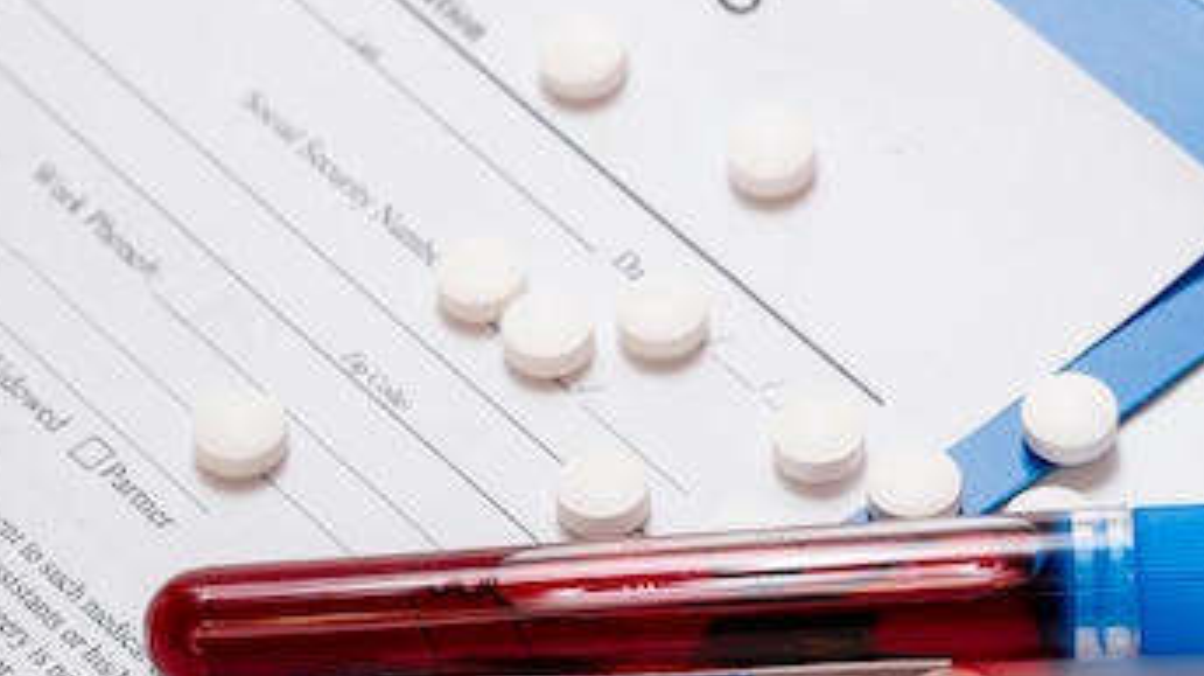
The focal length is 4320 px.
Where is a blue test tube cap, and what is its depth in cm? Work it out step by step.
Location: (1188, 579)
Edge pixels: (1181, 506), (1191, 653)
Apparent size = √((1191 − 1181)² + (653 − 506)²) = 147 px
Real size ≈ 1.6 cm
Depth = focal length × real size / apparent size = 4320 × 1.6 / 147 = 47.0 cm
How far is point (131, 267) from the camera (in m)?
0.514
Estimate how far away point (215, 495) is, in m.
0.499
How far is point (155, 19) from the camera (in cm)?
53.0
